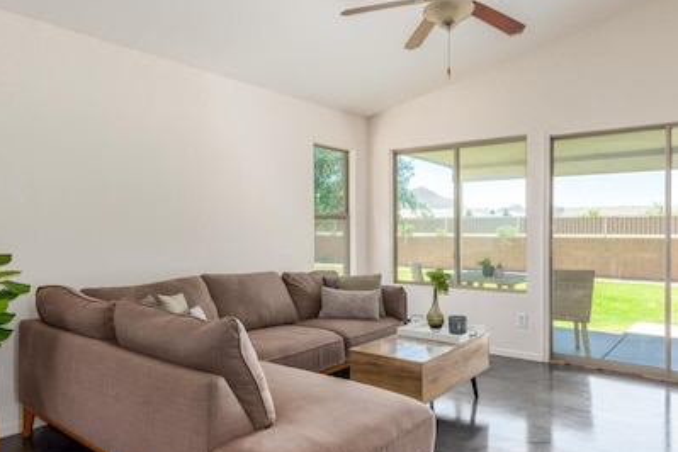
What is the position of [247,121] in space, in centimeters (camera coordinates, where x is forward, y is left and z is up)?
(465, 86, 96)

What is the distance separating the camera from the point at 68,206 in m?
3.33

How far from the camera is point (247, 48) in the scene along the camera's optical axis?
3954mm

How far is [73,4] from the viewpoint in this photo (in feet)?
9.97

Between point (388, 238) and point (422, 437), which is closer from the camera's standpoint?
point (422, 437)

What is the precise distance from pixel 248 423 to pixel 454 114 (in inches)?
170

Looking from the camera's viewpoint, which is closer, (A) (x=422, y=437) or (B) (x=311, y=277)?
(A) (x=422, y=437)

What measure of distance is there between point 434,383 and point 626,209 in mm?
2702

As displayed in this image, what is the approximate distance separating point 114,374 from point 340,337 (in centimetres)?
196

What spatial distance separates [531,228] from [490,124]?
1117 mm

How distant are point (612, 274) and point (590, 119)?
140cm

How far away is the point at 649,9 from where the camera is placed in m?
4.36

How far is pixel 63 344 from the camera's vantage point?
254 centimetres

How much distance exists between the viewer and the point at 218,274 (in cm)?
421

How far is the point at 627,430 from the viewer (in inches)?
123

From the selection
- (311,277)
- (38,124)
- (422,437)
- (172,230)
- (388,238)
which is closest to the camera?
(422,437)

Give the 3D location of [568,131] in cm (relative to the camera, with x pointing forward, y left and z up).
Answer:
(473, -210, 86)

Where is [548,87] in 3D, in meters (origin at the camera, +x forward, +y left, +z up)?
(4.83, -1.95, 1.29)

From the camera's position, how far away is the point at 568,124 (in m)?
4.73

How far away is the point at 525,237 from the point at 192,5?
358cm

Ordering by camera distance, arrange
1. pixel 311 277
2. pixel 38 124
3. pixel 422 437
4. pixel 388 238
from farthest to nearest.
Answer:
pixel 388 238, pixel 311 277, pixel 38 124, pixel 422 437

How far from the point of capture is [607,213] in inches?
182
